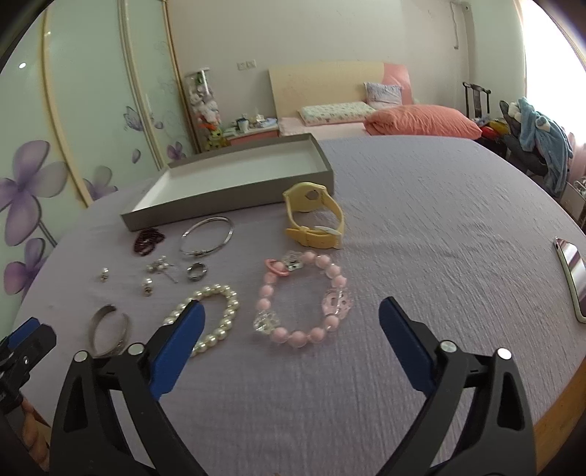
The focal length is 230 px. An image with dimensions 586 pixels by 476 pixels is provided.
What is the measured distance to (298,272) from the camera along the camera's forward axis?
197 millimetres

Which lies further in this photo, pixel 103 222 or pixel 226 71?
pixel 226 71

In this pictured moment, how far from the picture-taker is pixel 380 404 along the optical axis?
103 mm

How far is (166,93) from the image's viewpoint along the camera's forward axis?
1.427 meters

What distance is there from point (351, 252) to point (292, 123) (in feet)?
6.190

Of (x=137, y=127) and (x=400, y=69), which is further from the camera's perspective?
(x=400, y=69)

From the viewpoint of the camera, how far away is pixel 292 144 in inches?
16.95

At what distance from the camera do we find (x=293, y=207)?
10.02 inches

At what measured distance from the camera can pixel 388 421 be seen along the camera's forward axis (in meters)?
0.093

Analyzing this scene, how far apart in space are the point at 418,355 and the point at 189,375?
5.90 inches

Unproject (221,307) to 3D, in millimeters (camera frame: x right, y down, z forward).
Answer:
(-59, 59, 178)

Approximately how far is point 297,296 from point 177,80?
2404mm

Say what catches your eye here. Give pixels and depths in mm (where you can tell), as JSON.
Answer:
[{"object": "thin silver bangle", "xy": [207, 236]}, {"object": "white pearl bracelet", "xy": [215, 289]}, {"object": "pink bead bracelet", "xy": [332, 273]}, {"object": "yellow watch", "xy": [315, 220], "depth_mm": 251}, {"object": "dark ring", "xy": [197, 272]}, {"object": "phone", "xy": [571, 278]}]

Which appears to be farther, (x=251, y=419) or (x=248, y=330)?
(x=248, y=330)

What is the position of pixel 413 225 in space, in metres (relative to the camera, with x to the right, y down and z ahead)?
(0.132, -0.013, 0.221)

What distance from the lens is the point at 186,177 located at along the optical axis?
1.385ft

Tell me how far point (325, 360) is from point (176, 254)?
7.84 inches

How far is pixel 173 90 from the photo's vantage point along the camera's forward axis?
1.542m
